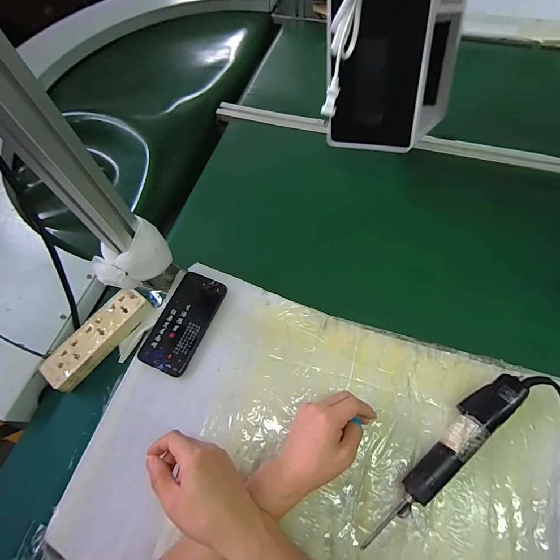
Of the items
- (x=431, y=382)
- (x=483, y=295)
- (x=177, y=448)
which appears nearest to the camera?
(x=177, y=448)

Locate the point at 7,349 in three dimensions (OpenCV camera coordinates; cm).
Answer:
(-41.7, 10.6, 50.0)

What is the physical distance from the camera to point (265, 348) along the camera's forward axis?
1.608 feet

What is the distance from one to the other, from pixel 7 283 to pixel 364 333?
599mm

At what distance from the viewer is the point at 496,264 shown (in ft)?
2.151

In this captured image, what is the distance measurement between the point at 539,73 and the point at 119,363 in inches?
50.25

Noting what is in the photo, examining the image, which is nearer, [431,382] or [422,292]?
[431,382]

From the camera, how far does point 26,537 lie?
16.11 inches

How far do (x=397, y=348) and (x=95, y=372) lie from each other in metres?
0.458

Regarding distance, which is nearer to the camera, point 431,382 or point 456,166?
point 431,382

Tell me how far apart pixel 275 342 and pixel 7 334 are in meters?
0.420

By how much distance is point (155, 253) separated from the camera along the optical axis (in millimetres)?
458

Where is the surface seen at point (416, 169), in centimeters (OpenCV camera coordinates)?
(30.8, -25.0, 73.8)

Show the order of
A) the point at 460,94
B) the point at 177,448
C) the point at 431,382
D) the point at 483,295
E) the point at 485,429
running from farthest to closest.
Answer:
the point at 460,94, the point at 483,295, the point at 431,382, the point at 485,429, the point at 177,448

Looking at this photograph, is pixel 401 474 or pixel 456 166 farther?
pixel 456 166

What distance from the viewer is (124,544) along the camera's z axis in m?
0.395

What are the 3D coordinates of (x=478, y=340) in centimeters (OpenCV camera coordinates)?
(40.8, 12.4, 67.0)

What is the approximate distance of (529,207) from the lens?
61.2cm

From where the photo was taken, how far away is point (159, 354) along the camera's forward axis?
1.578 feet

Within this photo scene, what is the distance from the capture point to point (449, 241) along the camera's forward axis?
0.723 meters

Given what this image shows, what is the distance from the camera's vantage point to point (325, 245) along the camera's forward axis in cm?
83.3

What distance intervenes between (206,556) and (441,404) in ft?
1.099

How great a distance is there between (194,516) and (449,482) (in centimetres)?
30.5
